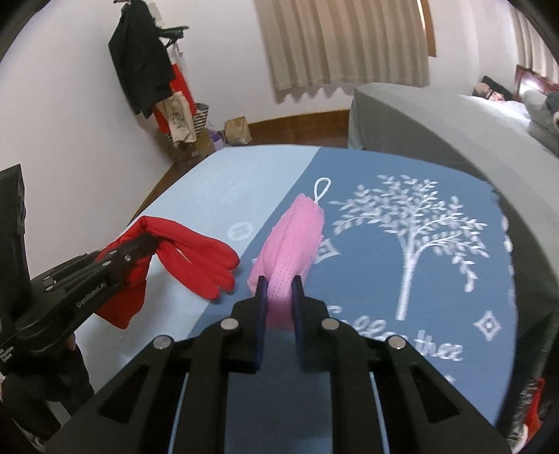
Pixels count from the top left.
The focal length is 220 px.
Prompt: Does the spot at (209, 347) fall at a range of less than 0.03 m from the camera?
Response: no

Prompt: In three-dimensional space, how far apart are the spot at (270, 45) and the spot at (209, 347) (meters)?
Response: 2.057

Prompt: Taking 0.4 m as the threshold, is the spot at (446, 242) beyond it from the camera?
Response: no

